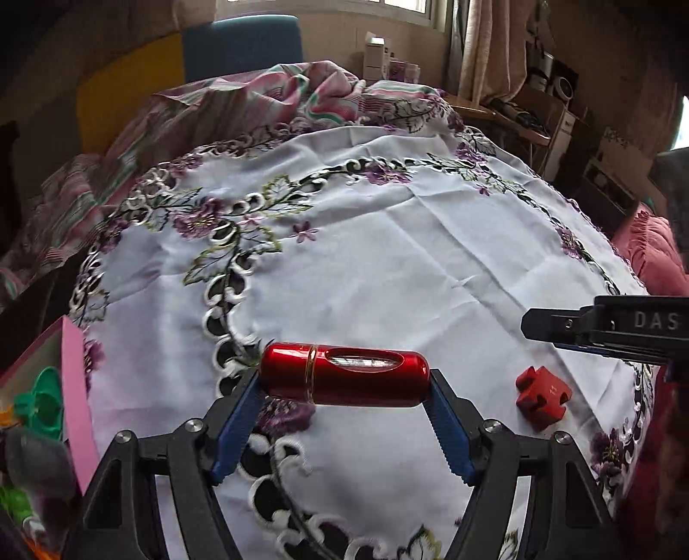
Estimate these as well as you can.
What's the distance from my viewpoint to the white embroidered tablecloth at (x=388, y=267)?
218 millimeters

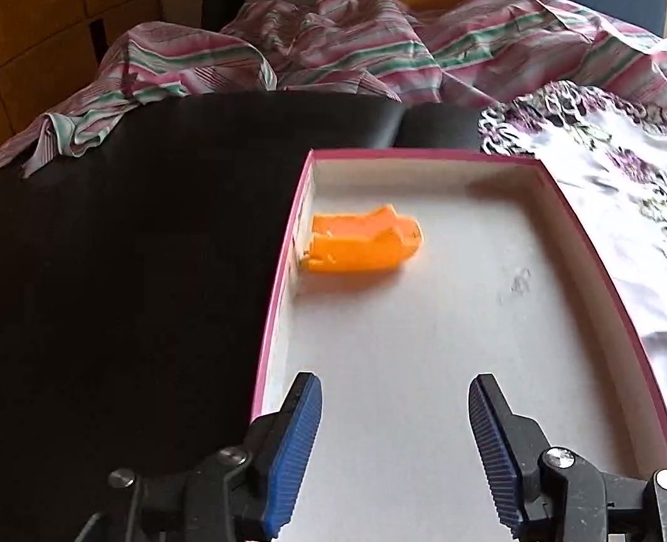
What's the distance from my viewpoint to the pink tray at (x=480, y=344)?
196 millimeters

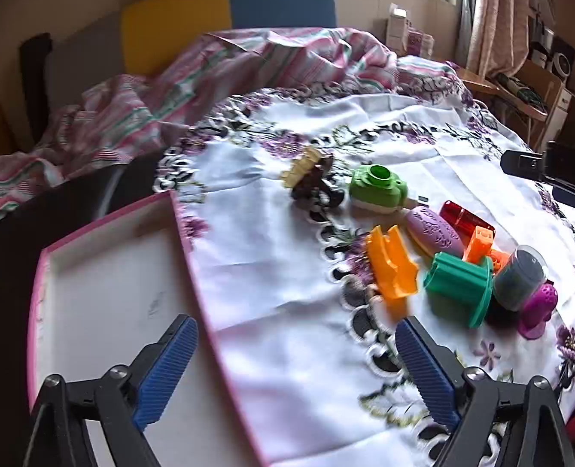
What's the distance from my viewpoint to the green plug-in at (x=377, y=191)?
260 millimeters

